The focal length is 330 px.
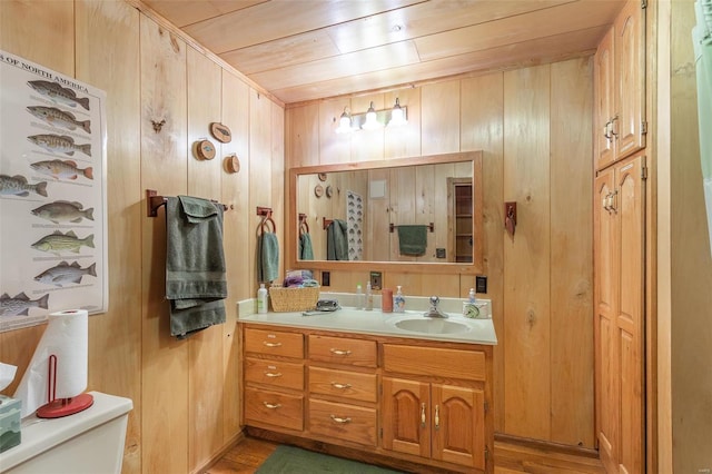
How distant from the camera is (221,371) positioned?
6.52 ft

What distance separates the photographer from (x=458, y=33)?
5.79 feet

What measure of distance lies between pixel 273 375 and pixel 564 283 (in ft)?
6.08

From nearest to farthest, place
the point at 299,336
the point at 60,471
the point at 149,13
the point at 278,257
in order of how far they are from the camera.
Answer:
1. the point at 60,471
2. the point at 149,13
3. the point at 299,336
4. the point at 278,257

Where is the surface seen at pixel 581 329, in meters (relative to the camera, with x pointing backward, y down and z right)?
(-1.99, 0.55, 1.34)

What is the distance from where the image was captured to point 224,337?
6.60ft

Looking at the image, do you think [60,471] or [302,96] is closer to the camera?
[60,471]

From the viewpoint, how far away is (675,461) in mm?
1211

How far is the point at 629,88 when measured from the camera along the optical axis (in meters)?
1.52

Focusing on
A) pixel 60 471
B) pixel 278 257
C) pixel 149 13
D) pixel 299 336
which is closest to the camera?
pixel 60 471

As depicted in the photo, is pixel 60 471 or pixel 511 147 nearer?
pixel 60 471

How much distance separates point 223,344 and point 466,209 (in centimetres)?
173

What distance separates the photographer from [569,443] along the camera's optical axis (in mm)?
1992

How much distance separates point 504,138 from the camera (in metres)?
2.13

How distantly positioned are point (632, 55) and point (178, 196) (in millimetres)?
2187

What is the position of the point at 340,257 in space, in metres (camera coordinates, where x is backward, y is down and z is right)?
(-2.50, 0.15, -0.11)

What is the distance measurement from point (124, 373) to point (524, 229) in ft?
7.36

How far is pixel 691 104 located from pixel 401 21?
1.23 meters

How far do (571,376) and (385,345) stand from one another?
45.8 inches

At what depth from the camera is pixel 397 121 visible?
7.40ft

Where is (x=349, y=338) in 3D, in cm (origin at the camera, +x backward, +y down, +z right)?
(-188, 57, -3)

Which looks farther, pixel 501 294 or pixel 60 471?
pixel 501 294

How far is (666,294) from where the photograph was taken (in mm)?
1254
